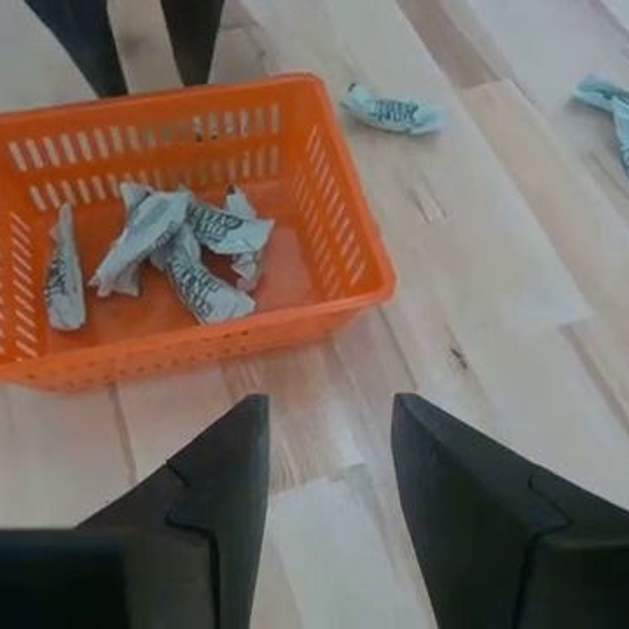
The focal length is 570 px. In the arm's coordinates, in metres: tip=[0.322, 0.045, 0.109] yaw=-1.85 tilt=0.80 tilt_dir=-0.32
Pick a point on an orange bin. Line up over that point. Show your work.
Orange bin: pixel (250, 133)
Going straight down, the gripper lands at: (289, 502)
Offset right in the picture ~ -0.019 m
Offset up in the picture ~ 0.157 m
Picture right, in the arm's axes = (cos(yaw), sin(yaw)) = (cos(-1.85), sin(-1.85)) = (-0.276, -0.961)
Picture up, in the arm's axes = (-sin(yaw), cos(yaw)) = (0.961, -0.276)
Move = offset right * picture right + offset up * picture up = -0.019 * (-0.276, -0.961) + 0.157 * (0.961, -0.276) = (0.156, -0.025) m
New position = tip + move = (0.322, 0.045) + (0.156, -0.025) = (0.478, 0.020) m
Length of the move = sqrt(0.156**2 + (-0.025)**2) = 0.158 m
Lined up already (within 0.02 m)? 0.158 >= 0.02, so no
